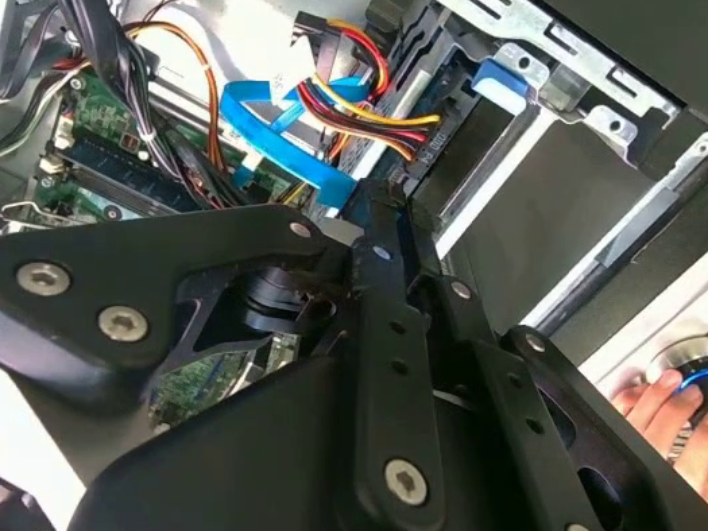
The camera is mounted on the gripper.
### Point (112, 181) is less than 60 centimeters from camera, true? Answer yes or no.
yes

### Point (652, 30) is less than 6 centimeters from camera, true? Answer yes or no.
no

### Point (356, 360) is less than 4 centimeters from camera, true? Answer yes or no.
no

